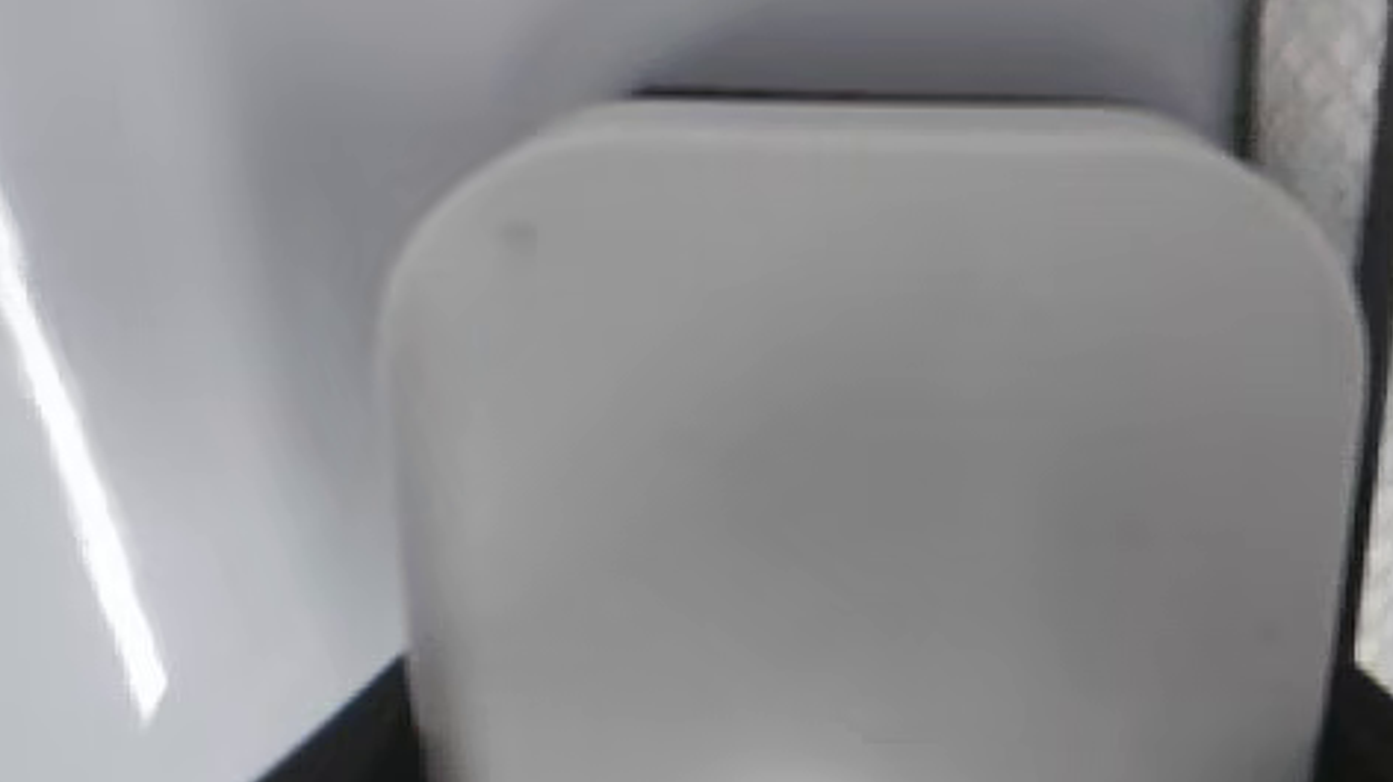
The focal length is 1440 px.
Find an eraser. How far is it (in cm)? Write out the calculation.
Pixel: (875, 641)
Edge pixels: (411, 637), (1335, 637)
Size in the image = 1335 - 411 = 924 px
Real size ~ 6.0 cm
Distance from the camera = focal length * real size / size in the image = 1440 * 6.0 / 924 = 9.4 cm
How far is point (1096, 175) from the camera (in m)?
0.084
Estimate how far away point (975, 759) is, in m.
0.096
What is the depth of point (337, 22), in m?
0.122
